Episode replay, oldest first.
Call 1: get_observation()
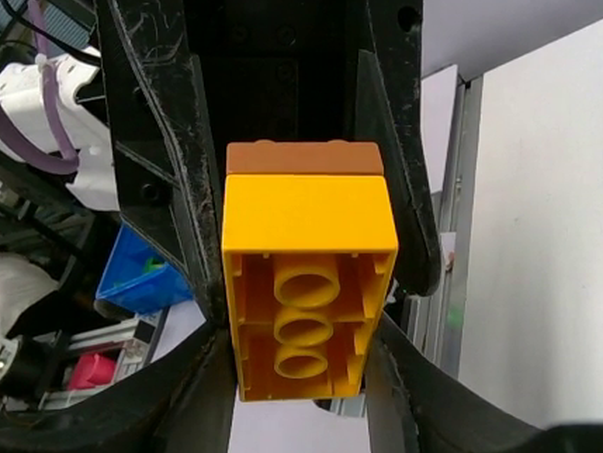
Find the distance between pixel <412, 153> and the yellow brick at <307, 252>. Around 5.7 centimetres.
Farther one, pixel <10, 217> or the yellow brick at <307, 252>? Pixel <10, 217>.
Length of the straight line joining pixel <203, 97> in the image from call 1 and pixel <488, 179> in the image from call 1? Around 44.9 centimetres.
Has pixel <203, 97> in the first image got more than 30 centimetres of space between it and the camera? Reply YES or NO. NO.
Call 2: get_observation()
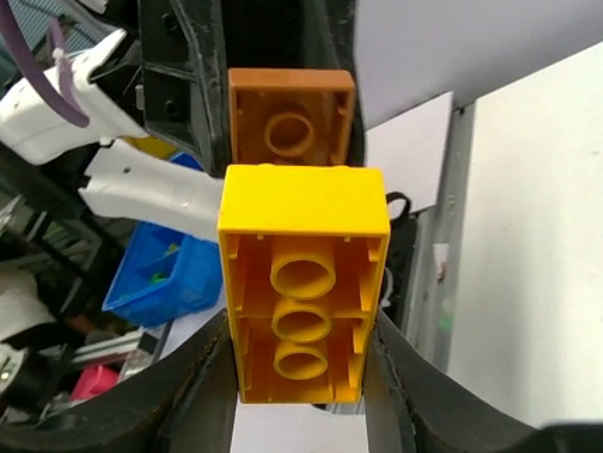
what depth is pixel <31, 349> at Around 104.3 centimetres.
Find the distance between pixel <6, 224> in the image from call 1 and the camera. Around 241.6 centimetres.
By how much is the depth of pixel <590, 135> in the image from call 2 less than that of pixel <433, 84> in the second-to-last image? 16.3 centimetres.
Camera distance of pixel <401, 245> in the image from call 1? Around 14.3 centimetres.
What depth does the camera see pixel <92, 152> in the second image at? Around 53.5 centimetres.
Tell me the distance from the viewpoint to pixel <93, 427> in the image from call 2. Around 7.1 centimetres.
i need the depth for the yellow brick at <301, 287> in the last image Around 11.0 centimetres.
